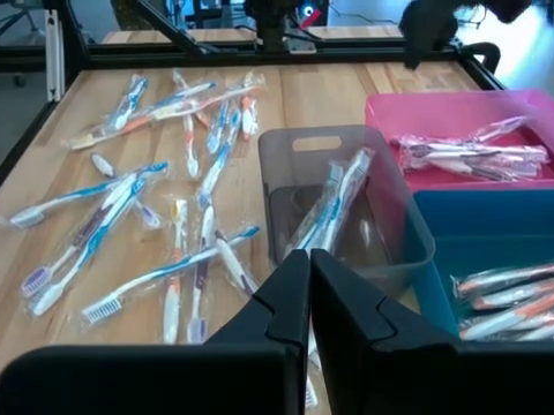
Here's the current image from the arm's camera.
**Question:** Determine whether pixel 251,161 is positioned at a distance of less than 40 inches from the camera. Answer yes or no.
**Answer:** Yes

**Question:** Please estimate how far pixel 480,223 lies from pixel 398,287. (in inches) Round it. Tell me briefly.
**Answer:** About 5 inches apart.

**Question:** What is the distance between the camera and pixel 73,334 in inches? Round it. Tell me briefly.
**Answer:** About 13 inches.

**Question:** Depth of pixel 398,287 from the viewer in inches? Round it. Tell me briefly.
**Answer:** It's roughly 13 inches from the lens.

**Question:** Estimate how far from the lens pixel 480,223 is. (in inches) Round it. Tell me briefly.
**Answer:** The camera is 16 inches from pixel 480,223.

